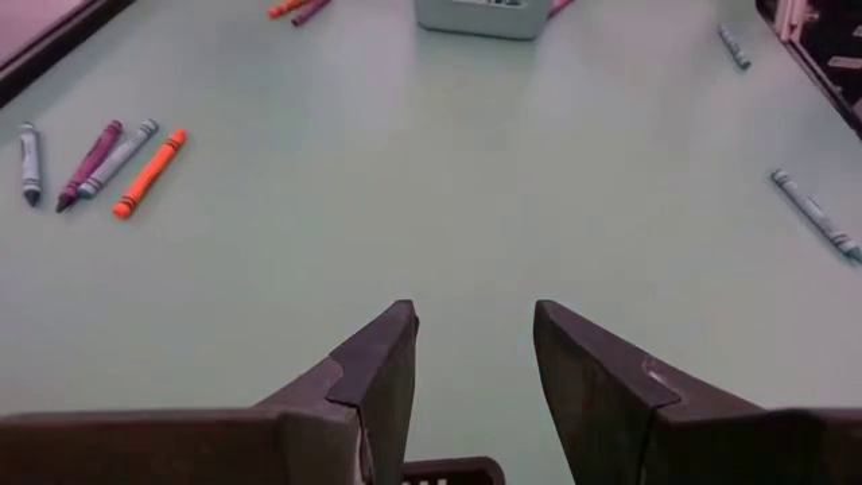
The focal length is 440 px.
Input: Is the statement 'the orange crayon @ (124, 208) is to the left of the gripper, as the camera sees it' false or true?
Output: True.
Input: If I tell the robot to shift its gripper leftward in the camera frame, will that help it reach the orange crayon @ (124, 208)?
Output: Yes.
